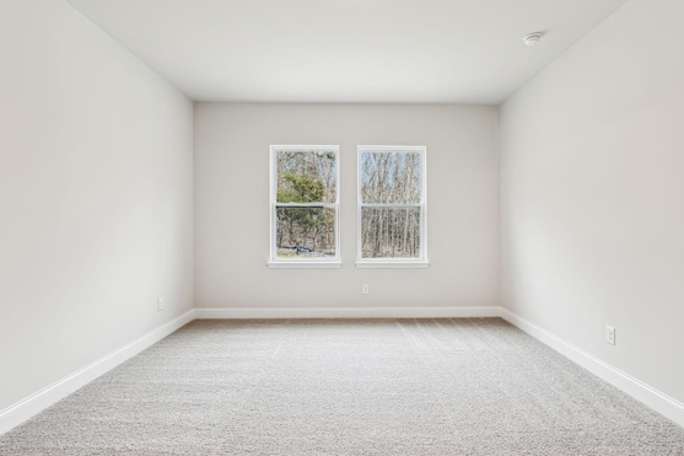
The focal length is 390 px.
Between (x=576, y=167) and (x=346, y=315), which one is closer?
(x=576, y=167)

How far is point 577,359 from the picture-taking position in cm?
297

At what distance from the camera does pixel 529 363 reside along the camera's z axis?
300cm

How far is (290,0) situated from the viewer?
8.32ft

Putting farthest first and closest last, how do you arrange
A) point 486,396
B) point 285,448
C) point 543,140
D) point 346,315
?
1. point 346,315
2. point 543,140
3. point 486,396
4. point 285,448

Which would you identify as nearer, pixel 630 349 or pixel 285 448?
pixel 285 448

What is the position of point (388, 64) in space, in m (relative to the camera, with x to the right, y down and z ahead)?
(0.42, -1.44, 3.45)

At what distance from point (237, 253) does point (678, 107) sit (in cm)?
407

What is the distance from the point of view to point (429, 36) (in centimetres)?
294

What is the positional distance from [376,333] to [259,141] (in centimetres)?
254

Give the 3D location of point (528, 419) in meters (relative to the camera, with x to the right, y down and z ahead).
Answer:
(1.03, 1.06, 2.10)

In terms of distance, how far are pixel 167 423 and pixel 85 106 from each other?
215 cm

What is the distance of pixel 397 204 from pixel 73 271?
321 centimetres

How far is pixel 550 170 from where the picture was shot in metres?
3.41

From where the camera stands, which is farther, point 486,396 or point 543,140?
point 543,140

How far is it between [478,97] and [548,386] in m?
3.08

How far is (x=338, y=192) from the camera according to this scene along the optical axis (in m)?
4.64

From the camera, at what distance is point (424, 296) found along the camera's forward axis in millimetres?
4593

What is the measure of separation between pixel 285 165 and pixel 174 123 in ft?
4.05

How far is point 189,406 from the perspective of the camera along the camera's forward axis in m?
2.36

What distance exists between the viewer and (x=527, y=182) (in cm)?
386

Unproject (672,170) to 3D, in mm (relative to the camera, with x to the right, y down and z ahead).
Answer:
(1840, -321, 2100)

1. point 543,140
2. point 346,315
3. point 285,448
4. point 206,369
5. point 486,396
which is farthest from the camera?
point 346,315
